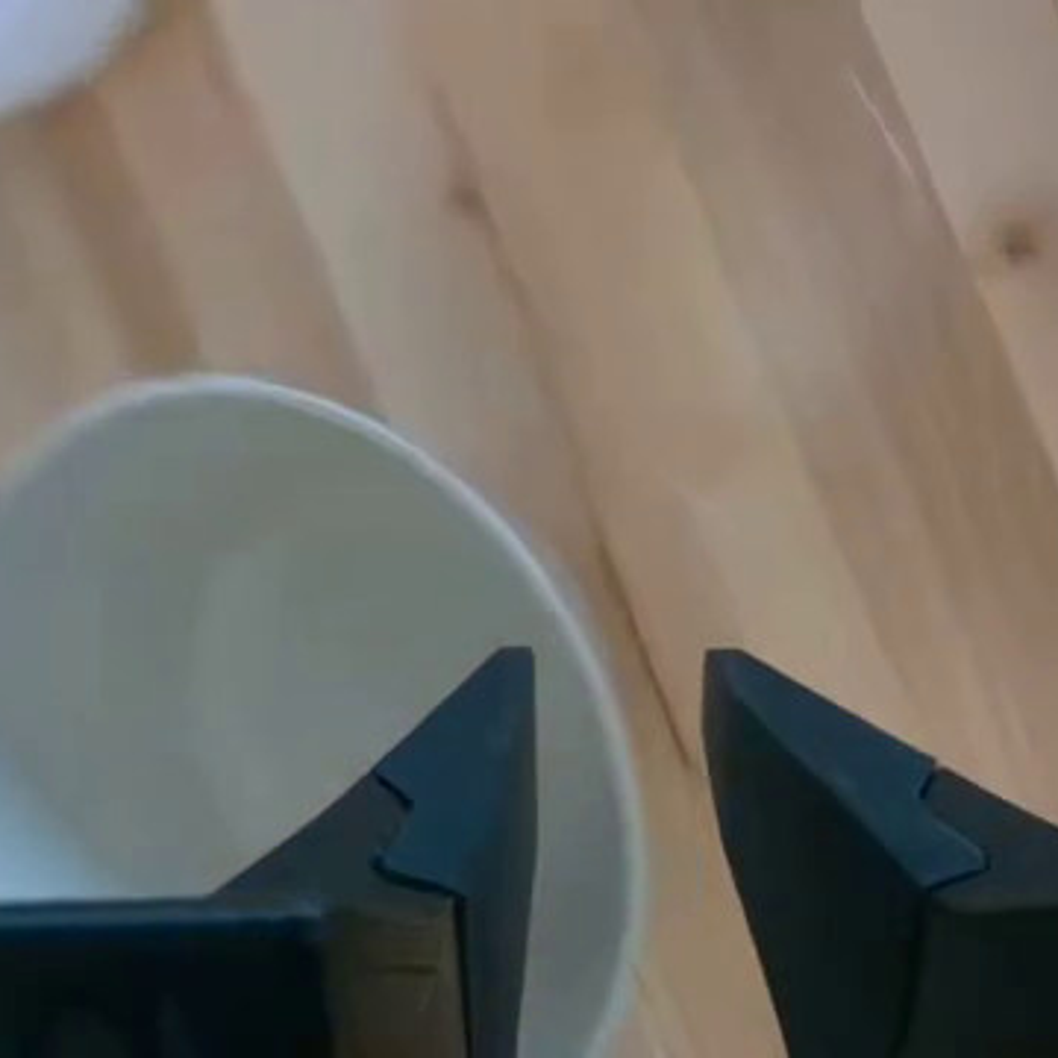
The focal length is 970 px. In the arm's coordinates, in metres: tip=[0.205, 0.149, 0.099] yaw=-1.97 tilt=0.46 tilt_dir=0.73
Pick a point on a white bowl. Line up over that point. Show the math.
White bowl: at (245, 583)
Going straight down, the gripper lands at: (812, 537)
Offset right in the picture ≈ -0.137 m
Offset up in the picture ≈ -0.019 m
Picture right, in the arm's axes = (cos(yaw), sin(yaw)) = (cos(-1.97), sin(-1.97)) = (-0.389, -0.921)
Picture up, in the arm's axes = (-sin(yaw), cos(yaw)) = (0.921, -0.389)
Move = offset right × picture right + offset up × picture up = -0.137 × (-0.389, -0.921) + (-0.019) × (0.921, -0.389) = (0.036, 0.134) m
Goal = tip + move = (0.205, 0.149) + (0.036, 0.134) = (0.241, 0.283) m
Distance to move = √(0.036² + 0.134²) = 0.139 m
Lined up already (within 0.02 m)? 0.139 ≥ 0.02, so no
